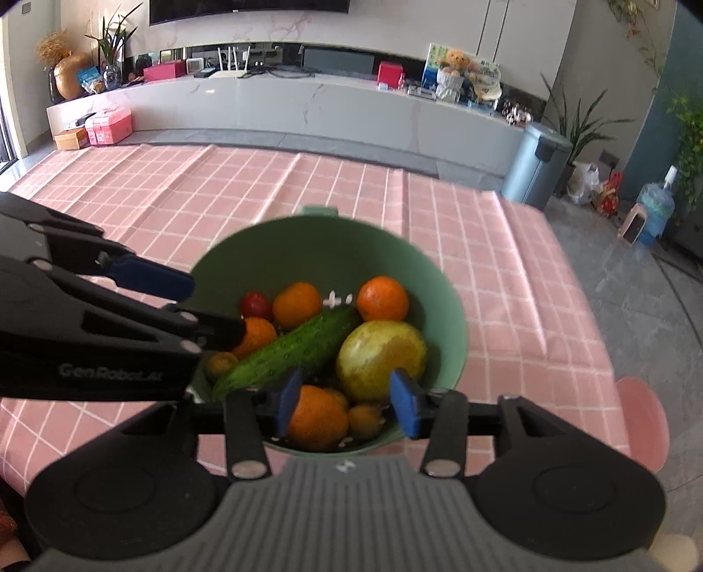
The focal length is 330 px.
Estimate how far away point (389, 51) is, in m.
1.391
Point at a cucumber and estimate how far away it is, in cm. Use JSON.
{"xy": [316, 342], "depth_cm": 22.8}
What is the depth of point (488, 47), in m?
1.260
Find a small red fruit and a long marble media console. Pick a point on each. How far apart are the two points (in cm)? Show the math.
Small red fruit: at (255, 304), depth ≈ 26.2 cm
Long marble media console: at (320, 106), depth ≈ 145.4 cm
Difference in the image plane ≈ 96.3 cm
Depth difference = 145.4 − 26.2 = 119.2 cm
Distance = √(difference in the image plane² + depth difference²) = √(96.3² + 119.2²) = 153.2 cm
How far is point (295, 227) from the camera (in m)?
0.269
